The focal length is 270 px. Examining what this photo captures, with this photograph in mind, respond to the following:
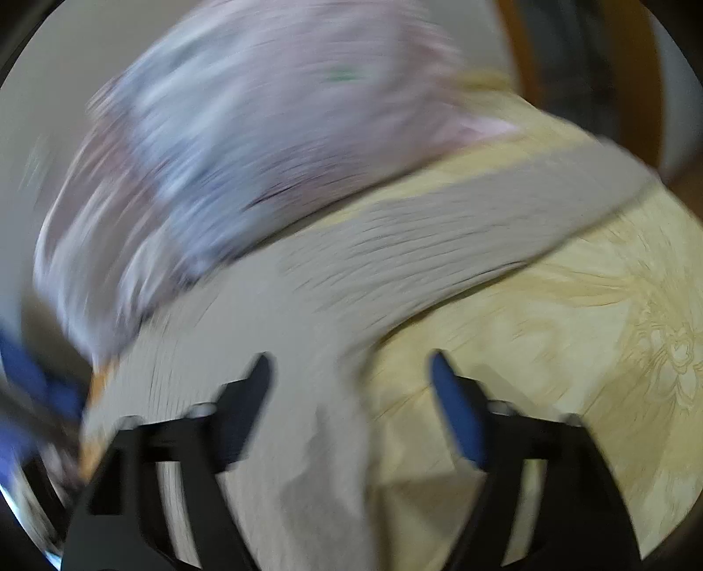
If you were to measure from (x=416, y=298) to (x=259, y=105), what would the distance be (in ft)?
0.769

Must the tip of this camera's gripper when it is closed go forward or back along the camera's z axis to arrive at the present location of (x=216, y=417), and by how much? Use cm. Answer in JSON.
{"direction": "back", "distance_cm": 5.9}

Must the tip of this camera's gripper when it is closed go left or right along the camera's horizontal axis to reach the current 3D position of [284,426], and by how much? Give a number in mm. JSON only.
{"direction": "left", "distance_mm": 50}

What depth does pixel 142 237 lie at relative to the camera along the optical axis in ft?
1.069

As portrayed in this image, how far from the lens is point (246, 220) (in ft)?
0.944

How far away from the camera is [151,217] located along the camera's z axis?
0.320m

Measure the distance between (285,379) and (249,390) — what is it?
116mm

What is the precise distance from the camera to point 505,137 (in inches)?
9.77

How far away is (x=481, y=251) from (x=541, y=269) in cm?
4.9

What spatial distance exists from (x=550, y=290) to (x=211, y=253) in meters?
0.357

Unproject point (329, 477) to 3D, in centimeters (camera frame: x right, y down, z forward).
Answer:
(-1.4, 12.2, 14.1)

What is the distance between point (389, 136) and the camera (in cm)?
23.8

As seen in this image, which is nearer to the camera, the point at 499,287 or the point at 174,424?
the point at 174,424

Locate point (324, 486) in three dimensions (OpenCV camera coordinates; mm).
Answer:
(-17, 128, 137)

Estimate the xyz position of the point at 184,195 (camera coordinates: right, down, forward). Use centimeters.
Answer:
(-20.5, -11.1, 27.4)

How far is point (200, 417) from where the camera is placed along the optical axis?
6.9 cm

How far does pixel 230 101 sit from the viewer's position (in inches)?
8.32

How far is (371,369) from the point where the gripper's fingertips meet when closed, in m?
0.052

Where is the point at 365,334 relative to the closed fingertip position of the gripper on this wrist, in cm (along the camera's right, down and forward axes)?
(1.0, -0.1, 6.6)

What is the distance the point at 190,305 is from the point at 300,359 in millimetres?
246

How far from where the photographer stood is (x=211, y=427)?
0.067 metres

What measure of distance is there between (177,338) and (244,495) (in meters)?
0.250

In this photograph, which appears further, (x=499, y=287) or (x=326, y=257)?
(x=326, y=257)

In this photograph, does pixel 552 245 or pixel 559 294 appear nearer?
pixel 559 294

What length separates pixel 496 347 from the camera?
14.2 cm

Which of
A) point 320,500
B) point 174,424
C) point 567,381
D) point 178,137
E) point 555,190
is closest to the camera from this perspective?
point 174,424

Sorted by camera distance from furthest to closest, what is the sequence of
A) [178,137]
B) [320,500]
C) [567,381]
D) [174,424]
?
[178,137], [320,500], [567,381], [174,424]
